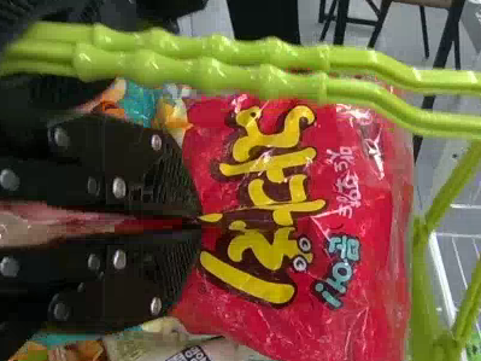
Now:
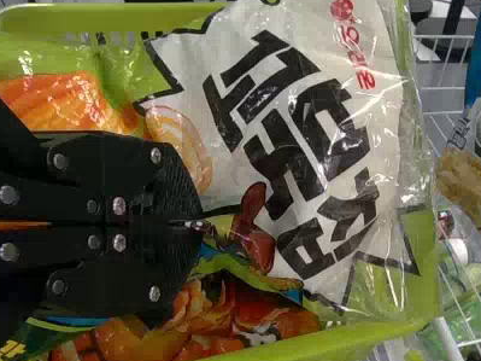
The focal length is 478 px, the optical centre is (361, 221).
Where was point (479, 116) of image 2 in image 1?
out of view
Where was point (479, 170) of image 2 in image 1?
out of view
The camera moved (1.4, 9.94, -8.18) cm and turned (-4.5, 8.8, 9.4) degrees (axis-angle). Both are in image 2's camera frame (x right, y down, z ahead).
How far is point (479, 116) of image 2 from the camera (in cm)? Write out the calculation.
Match in image 1: out of view, so can't triangulate
Depth by eye: about 47.9 cm
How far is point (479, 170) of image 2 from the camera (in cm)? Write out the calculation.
Match in image 1: out of view, so can't triangulate
Depth by eye: about 48.0 cm
